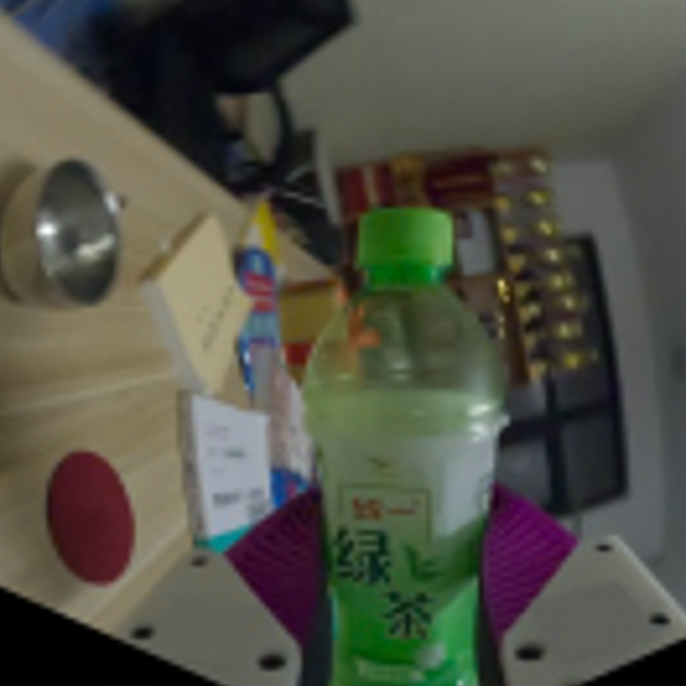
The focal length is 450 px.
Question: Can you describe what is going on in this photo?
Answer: A gripper with purple ridged fingers is holding a plastic drink bottle in an indoor room. Beside it is a light wood table with a metal cup, a dark red disc, some boxes and packages on it. Red and gold items and a dark-framed window-like shape are blurry in the background.

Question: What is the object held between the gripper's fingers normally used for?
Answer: Holding a drink

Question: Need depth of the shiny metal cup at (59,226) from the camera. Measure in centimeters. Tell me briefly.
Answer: In camera coordinates, the shiny metal cup at (59,226) has a depth of 22.1 centimetres.

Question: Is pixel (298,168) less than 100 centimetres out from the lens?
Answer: no

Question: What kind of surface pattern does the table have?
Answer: Light wood grain

